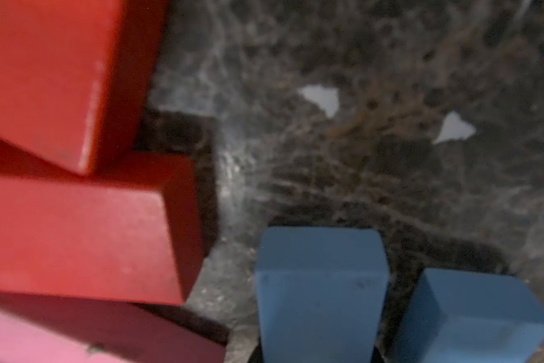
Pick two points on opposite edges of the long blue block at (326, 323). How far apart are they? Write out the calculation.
Physical span ≈ 2.8 cm
Edge pixels: (260, 322), (378, 324)
Span in pixels = sqrt((378 - 260)^2 + (324 - 322)^2) = 118 px
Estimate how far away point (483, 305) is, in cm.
6.7
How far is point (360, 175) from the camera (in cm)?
6.3
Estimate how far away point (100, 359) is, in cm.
7.3
